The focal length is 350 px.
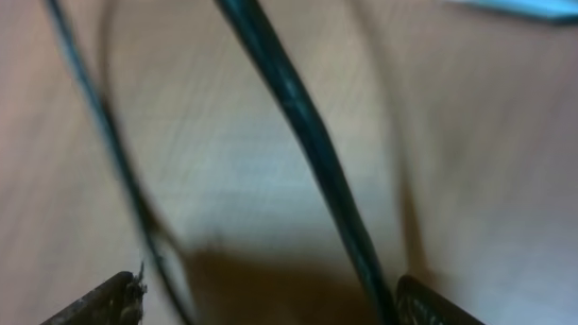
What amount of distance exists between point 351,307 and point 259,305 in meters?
0.03

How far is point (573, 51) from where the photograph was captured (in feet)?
0.29

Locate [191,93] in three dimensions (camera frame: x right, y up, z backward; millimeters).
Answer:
(-33, 23, -115)

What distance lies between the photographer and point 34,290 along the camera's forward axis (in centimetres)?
13.1

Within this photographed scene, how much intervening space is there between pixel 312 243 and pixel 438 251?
0.114ft

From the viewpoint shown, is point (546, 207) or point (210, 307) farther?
point (210, 307)

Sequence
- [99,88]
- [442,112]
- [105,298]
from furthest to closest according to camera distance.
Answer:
[99,88] > [442,112] > [105,298]

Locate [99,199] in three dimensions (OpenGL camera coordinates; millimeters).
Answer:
(-70, -14, -124)

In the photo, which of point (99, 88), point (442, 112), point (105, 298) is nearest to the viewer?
point (105, 298)

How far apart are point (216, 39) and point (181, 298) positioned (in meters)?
0.09

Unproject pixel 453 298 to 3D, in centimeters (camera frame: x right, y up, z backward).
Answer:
(4.4, -3.7, -9.5)

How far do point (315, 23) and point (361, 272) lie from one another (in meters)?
0.07

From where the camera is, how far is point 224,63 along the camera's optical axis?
11.2 cm

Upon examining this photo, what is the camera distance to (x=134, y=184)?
120 millimetres

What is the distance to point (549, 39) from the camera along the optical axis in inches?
3.56

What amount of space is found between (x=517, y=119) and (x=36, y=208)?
0.17 m

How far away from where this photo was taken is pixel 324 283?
10.3cm

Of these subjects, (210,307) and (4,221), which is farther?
(4,221)

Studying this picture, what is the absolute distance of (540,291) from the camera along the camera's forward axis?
9.0 cm

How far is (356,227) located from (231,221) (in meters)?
0.04

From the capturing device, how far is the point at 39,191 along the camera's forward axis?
0.13 metres

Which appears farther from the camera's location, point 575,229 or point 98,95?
point 98,95

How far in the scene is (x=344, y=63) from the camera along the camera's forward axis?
103 millimetres
